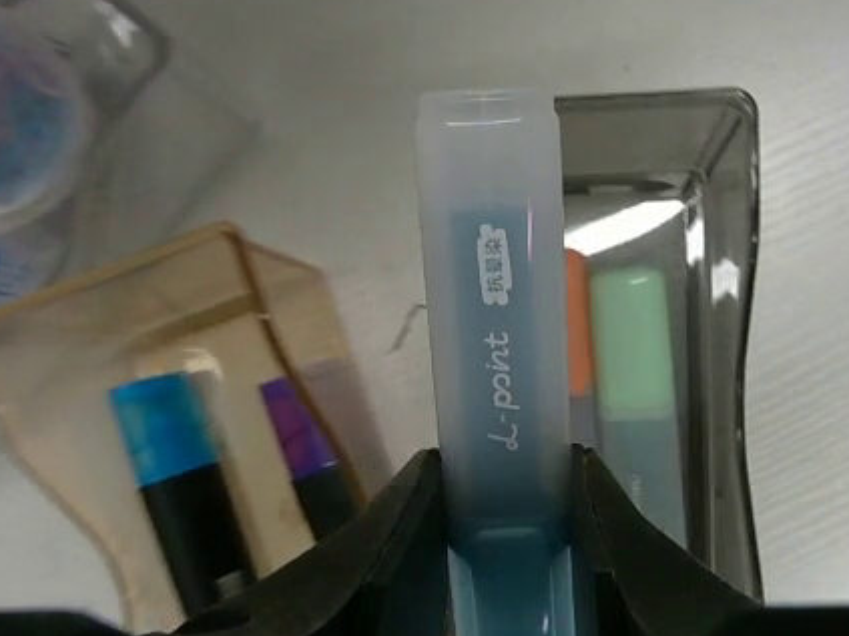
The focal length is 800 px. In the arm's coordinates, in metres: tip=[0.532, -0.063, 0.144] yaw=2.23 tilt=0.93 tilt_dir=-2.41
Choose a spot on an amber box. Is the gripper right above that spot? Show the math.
Amber box: pixel (45, 390)
Spot straight below the gripper: (512, 465)
Error right in the picture ≈ -0.177 m
Error up in the picture ≈ 0.018 m
Picture right, in the arm's axes = (cos(yaw), sin(yaw)) = (cos(2.23), sin(2.23)) = (-0.612, 0.790)
Picture up, in the arm's axes = (-sin(yaw), cos(yaw)) = (-0.790, -0.612)
Move = error right × picture right + error up × picture up = -0.177 × (-0.612, 0.790) + 0.018 × (-0.790, -0.612) = (0.094, -0.151) m
Goal = tip + move = (0.532, -0.063) + (0.094, -0.151) = (0.626, -0.214) m
Distance to move = √(0.094² + (-0.151)²) = 0.178 m
Lined up (within 0.02 m)? 0.178 ≥ 0.02, so no
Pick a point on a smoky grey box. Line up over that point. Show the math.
Smoky grey box: pixel (729, 378)
Spot straight below the gripper: (512, 465)
Error right in the picture ≈ 0.050 m
Error up in the picture ≈ 0.018 m
Picture right, in the arm's axes = (cos(yaw), sin(yaw)) = (cos(2.23), sin(2.23)) = (-0.612, 0.790)
Picture up, in the arm's axes = (-sin(yaw), cos(yaw)) = (-0.790, -0.612)
Move = error right × picture right + error up × picture up = 0.050 × (-0.612, 0.790) + 0.018 × (-0.790, -0.612) = (-0.045, 0.028) m
Goal = tip + move = (0.532, -0.063) + (-0.045, 0.028) = (0.487, -0.035) m
Distance to move = √((-0.045)² + 0.028²) = 0.053 m
Lined up before the move (within 0.02 m)? 0.053 ≥ 0.02, so no
